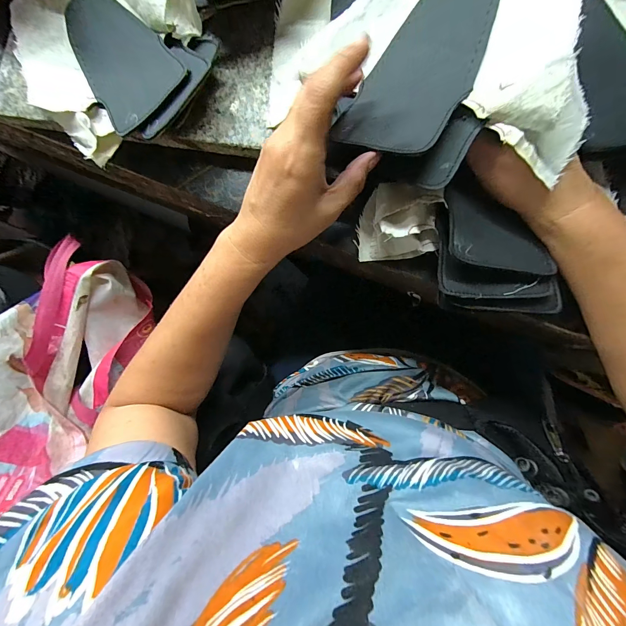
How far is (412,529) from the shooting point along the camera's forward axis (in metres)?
0.204

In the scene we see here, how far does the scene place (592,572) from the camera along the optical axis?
0.601 feet

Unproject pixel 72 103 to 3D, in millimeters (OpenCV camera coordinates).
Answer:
(-218, -191, 260)

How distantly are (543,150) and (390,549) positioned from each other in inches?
10.62

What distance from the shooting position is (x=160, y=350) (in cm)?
26.2

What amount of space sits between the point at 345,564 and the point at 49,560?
143 mm

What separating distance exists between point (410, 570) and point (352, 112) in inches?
12.43

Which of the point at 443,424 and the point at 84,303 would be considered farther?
the point at 84,303

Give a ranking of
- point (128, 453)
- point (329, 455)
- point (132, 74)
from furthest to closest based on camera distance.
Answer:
1. point (132, 74)
2. point (329, 455)
3. point (128, 453)

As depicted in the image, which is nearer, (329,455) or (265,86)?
(329,455)

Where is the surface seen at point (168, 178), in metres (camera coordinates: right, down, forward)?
(-0.147, -0.138, 0.299)

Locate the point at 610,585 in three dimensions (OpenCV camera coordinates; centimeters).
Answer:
(15.5, 14.2, 17.6)

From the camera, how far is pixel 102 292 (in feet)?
1.418

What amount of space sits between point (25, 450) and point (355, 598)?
49.3 cm

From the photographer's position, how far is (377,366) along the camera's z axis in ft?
1.204

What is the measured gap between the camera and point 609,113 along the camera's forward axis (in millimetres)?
251

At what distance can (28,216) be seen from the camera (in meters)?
1.026

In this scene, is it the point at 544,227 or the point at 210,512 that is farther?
the point at 544,227

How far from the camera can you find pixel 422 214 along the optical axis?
24.9 cm

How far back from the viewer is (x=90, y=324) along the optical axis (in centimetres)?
43.4

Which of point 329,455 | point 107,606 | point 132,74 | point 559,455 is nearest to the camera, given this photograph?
point 107,606

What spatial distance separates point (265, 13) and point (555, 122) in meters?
0.265
